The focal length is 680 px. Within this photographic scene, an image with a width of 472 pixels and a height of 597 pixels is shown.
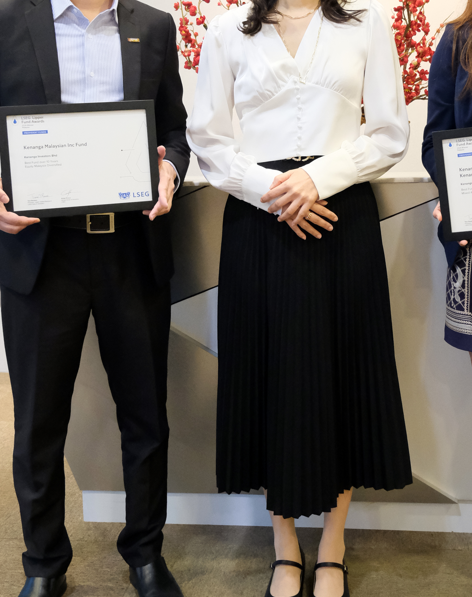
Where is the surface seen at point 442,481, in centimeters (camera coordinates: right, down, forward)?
(65, 57, 217)

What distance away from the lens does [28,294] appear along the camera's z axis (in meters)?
1.68

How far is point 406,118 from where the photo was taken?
1669mm

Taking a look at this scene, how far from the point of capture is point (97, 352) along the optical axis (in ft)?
6.79

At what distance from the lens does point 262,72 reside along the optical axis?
5.21 ft

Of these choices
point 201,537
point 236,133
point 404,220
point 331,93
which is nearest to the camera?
point 331,93

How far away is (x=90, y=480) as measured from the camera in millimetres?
2365

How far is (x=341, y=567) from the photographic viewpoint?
73.0 inches

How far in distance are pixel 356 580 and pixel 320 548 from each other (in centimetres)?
24

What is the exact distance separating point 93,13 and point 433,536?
6.04 ft

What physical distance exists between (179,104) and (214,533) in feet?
4.51

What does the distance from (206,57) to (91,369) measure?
976 millimetres

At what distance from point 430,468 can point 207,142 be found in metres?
1.22

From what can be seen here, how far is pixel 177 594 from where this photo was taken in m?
1.90

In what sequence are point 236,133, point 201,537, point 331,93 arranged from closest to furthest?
point 331,93 → point 201,537 → point 236,133

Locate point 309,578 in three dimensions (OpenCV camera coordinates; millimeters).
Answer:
(212, 778, 2003)

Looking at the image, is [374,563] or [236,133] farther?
[236,133]

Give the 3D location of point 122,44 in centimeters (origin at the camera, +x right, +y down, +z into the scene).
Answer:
(-27, -61, 163)

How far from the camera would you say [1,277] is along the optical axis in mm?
1701

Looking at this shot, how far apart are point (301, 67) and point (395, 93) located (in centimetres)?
24

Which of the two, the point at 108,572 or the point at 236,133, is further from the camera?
the point at 236,133

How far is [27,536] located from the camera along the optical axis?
6.14 ft
